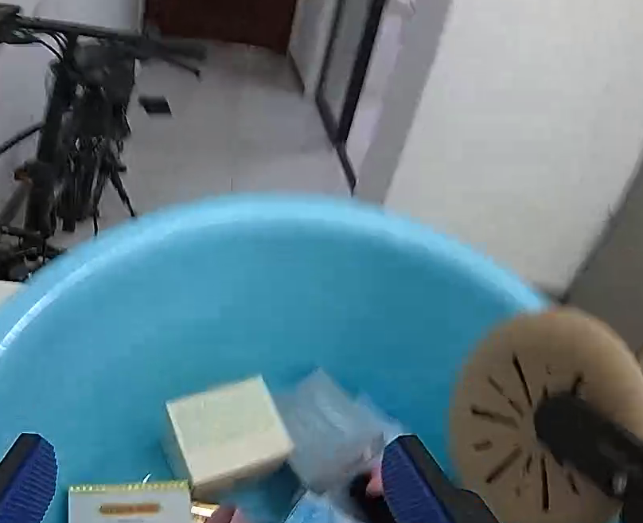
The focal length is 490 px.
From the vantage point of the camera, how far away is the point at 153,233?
0.622 feet

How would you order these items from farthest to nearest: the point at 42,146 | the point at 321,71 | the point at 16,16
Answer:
1. the point at 321,71
2. the point at 42,146
3. the point at 16,16

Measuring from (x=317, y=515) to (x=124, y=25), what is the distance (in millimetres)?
3264

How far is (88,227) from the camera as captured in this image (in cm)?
141.6

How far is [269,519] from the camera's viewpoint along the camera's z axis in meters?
0.225

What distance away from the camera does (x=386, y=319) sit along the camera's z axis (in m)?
0.248

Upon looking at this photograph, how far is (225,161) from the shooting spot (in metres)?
2.117

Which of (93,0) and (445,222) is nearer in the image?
(445,222)

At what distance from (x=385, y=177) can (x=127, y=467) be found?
4.863ft

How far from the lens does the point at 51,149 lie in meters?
0.744

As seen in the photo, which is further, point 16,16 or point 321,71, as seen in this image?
point 321,71

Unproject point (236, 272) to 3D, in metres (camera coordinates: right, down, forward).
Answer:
(-0.038, 0.005, 0.216)

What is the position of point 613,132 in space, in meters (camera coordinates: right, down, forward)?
(1.053, -0.467, 1.471)

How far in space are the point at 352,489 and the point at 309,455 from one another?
0.089 feet

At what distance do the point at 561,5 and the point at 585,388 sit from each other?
4.852 feet

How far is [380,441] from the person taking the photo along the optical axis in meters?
0.231

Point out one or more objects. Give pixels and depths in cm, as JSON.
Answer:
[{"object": "basin", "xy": [139, 313], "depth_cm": 19.0}]

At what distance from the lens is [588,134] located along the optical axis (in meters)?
1.474
